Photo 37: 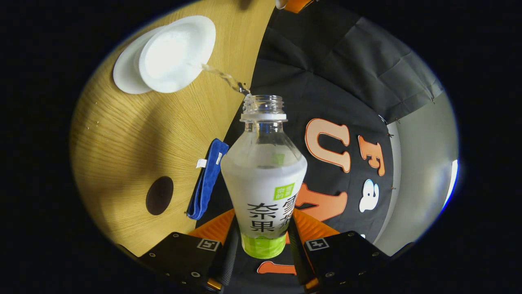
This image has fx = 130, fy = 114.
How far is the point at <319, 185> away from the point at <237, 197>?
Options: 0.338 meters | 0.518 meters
0.518 meters
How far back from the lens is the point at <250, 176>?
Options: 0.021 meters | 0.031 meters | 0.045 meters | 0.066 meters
0.066 meters
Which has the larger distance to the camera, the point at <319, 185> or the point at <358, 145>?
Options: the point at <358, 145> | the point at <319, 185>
the point at <358, 145>
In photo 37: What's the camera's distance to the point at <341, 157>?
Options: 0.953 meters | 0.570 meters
0.570 meters
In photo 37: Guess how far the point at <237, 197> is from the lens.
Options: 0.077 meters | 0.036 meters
0.077 meters
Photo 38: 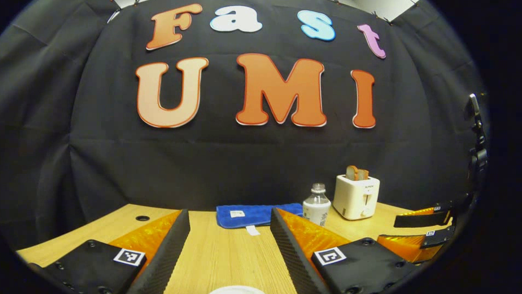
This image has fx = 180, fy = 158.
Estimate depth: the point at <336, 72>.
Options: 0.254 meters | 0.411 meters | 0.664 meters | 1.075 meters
0.664 meters
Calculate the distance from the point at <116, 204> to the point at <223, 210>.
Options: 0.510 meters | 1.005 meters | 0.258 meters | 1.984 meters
0.510 meters
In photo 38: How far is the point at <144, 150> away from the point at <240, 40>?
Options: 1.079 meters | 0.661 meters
0.661 meters
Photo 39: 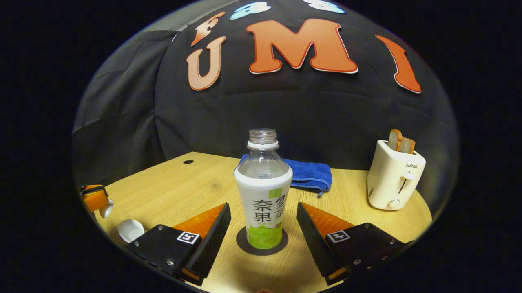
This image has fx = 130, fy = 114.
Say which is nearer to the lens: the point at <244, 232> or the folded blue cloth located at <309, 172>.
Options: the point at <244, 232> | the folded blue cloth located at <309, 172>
the point at <244, 232>
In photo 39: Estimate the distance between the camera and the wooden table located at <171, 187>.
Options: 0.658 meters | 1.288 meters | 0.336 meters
0.336 meters
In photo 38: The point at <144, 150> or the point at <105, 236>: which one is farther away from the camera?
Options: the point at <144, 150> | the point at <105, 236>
the point at <144, 150>
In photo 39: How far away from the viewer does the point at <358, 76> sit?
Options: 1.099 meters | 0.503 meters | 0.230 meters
0.230 meters
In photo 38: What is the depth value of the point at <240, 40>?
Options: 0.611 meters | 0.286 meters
0.611 meters
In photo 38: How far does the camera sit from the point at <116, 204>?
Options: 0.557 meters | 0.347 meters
0.557 meters
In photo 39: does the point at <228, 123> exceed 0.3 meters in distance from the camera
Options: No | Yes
Yes
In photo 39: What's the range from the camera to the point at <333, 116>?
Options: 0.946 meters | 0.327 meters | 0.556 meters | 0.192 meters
0.327 meters
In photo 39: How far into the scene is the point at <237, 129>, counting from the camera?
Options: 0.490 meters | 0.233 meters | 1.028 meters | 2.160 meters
0.490 meters
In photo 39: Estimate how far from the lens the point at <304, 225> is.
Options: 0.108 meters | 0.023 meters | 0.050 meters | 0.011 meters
0.108 meters
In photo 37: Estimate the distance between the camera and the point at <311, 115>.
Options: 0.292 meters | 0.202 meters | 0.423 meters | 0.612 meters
0.612 meters
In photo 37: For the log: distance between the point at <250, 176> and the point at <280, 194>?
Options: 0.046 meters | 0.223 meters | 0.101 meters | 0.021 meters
0.021 meters
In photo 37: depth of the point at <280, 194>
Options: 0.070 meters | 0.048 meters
0.070 meters
